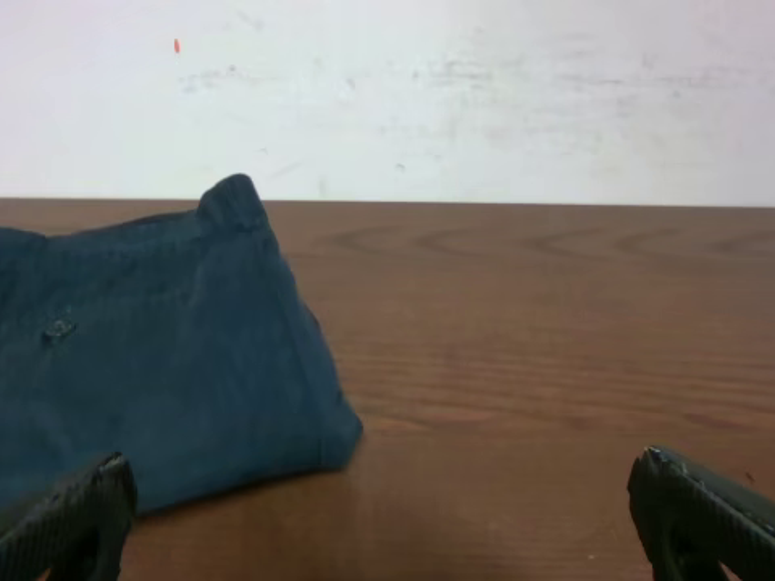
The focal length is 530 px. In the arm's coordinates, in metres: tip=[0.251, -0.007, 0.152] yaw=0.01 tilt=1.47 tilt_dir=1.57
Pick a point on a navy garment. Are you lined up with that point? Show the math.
Navy garment: pixel (91, 372)
Where the gripper would land if lowered vertically: below the image
Gap right in the image ≈ -0.141 m
Gap up in the image ≈ 0.137 m
Image right, in the arm's axes = (cos(yaw), sin(yaw)) = (cos(0.01), sin(0.01)) = (1.000, 0.010)
Image up, in the arm's axes = (-sin(yaw), cos(yaw)) = (-0.010, 1.000)
Move = gap right * image right + gap up * image up = -0.141 * (1.000, 0.010) + 0.137 * (-0.010, 1.000) = (-0.142, 0.136) m
New position = tip + move = (0.251, -0.007) + (-0.142, 0.136) = (0.109, 0.129) m
Length of the move = sqrt((-0.142)^2 + 0.136^2) = 0.197 m
Lined up (within 0.02 m)? 0.197 >= 0.02, so no
